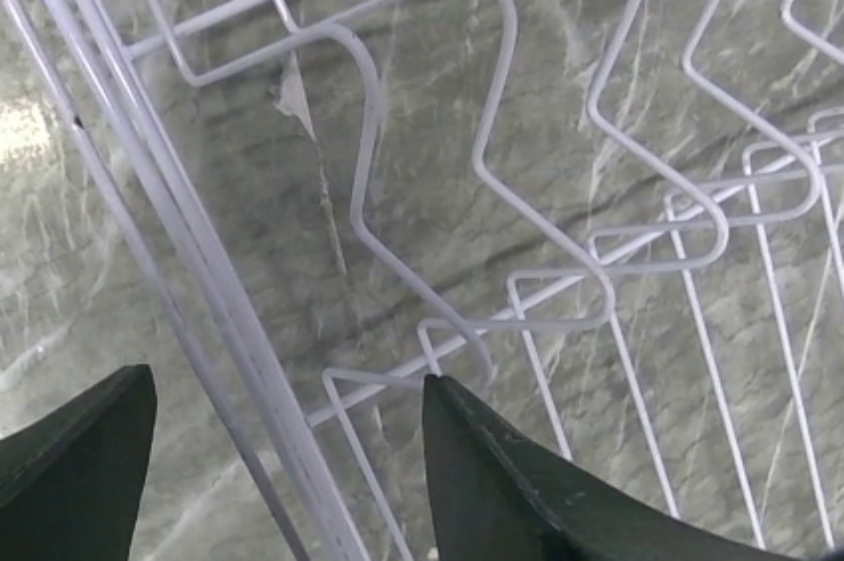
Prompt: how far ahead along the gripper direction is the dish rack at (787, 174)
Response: 5.3 inches

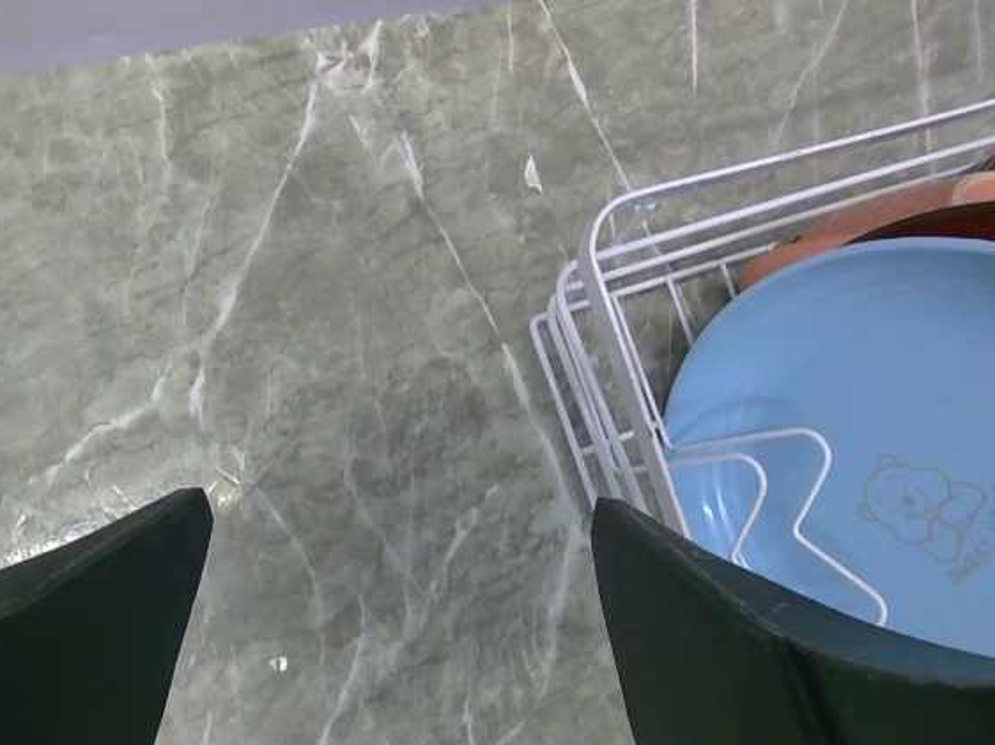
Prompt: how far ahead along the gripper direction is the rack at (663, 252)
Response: 8.3 inches

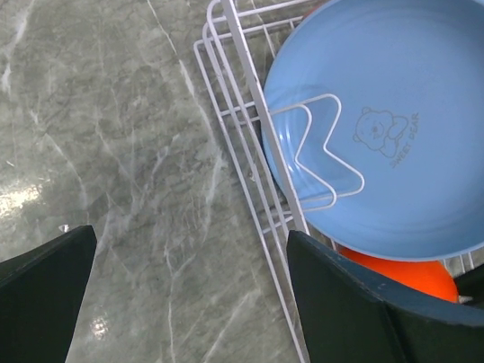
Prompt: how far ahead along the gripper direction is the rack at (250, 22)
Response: 10.3 inches

